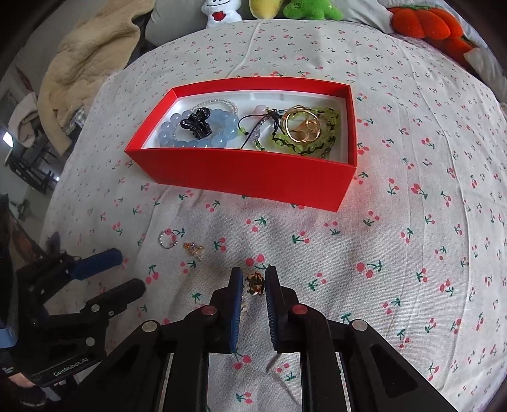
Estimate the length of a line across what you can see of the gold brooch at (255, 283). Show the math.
Real size ≈ 1.6 cm
Opposite edges: (255, 272), (255, 295)
Size in pixels = 295 - 272 = 23 px
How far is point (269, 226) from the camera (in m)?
0.141
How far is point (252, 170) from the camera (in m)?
0.119
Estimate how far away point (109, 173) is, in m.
0.205
